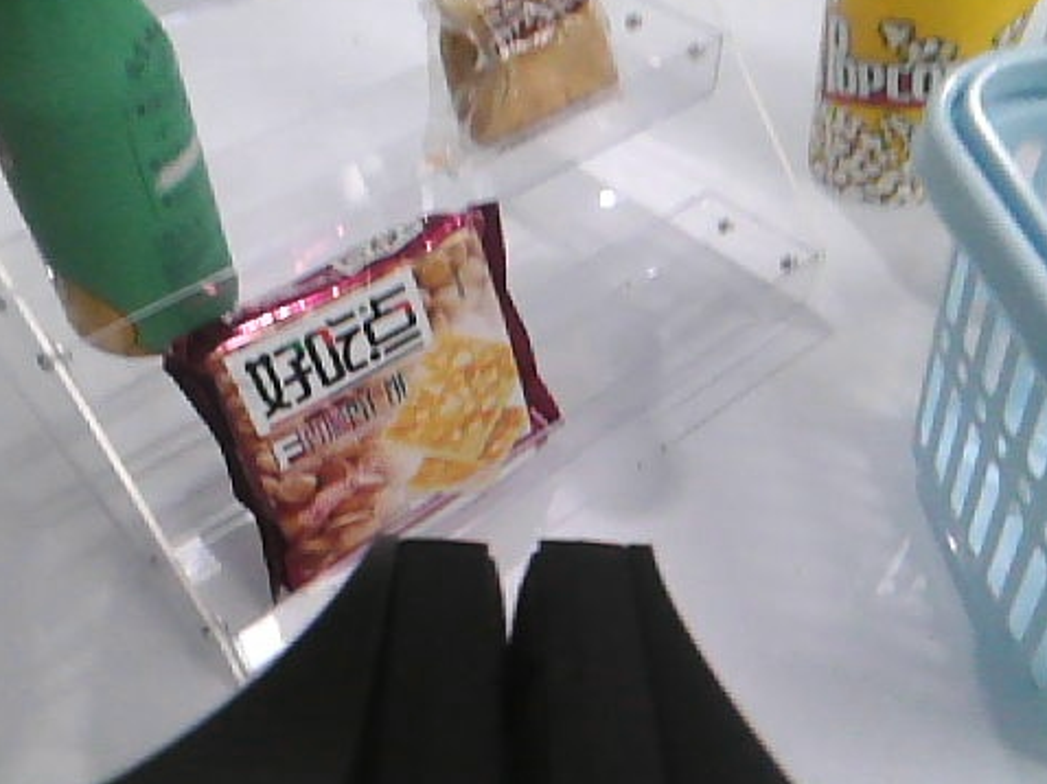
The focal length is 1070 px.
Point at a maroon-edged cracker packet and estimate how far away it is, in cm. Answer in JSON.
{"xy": [364, 395], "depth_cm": 41.1}
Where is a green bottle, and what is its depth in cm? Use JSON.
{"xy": [77, 93], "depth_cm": 33.3}
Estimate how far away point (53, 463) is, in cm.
51.0
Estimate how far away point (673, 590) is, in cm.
44.7
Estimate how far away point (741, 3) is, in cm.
80.3
